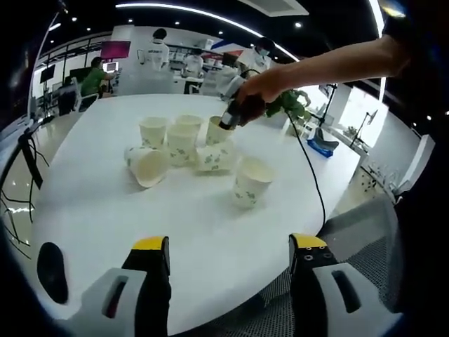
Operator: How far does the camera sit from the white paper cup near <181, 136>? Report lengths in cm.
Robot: 28.4 centimeters
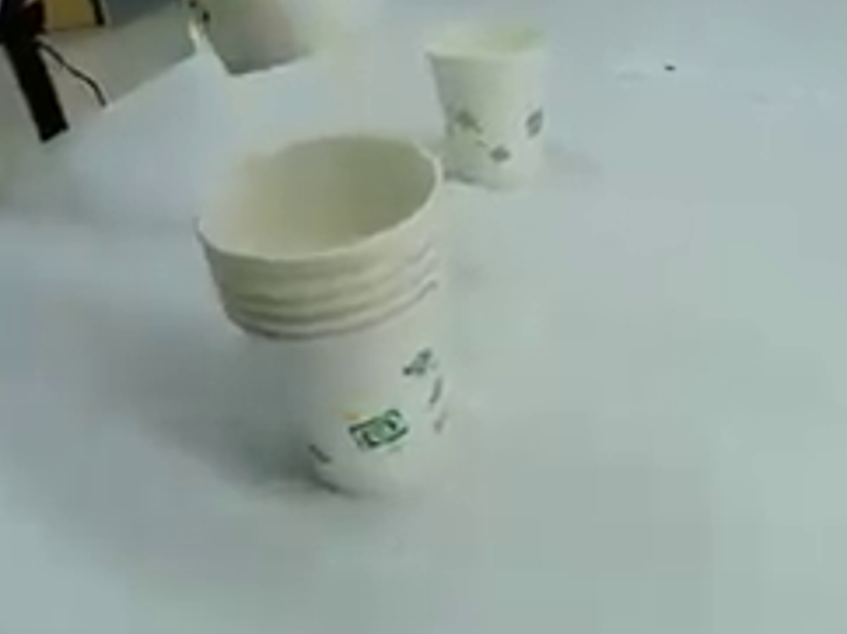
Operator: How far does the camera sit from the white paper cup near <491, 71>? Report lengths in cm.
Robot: 36.9 centimeters
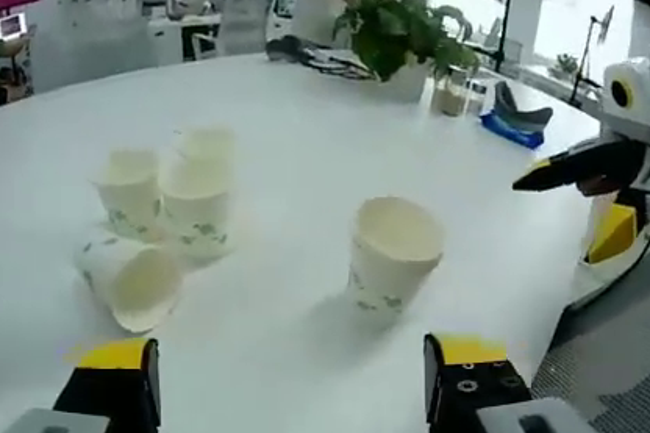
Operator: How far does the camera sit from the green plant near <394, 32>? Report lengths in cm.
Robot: 68.3 centimeters
